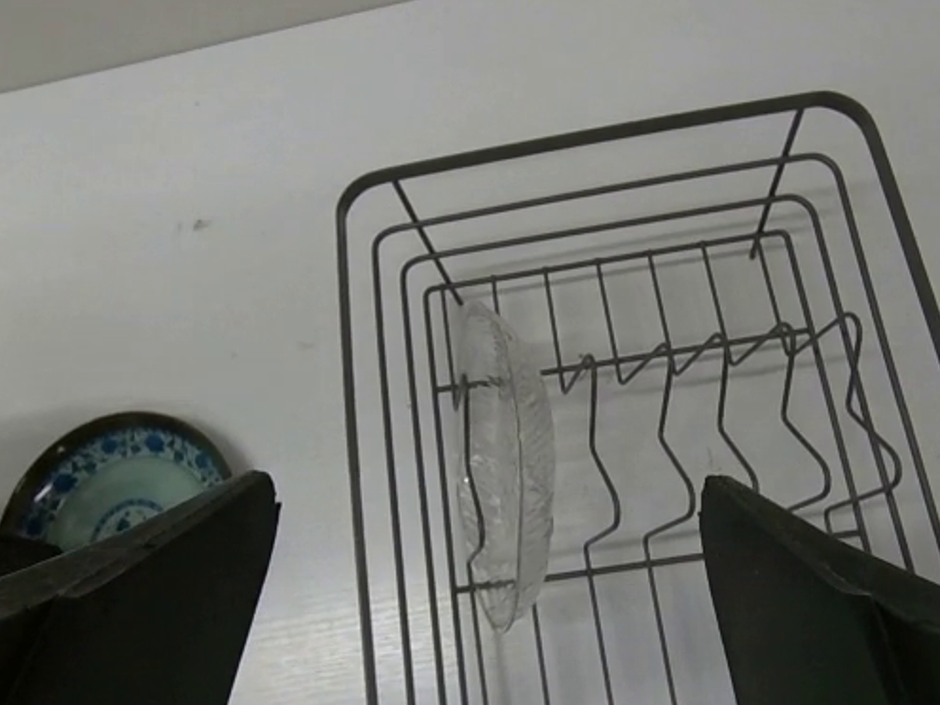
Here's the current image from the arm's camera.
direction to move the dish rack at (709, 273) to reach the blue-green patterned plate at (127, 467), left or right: left
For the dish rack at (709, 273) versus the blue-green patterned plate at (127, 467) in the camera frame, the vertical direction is up.
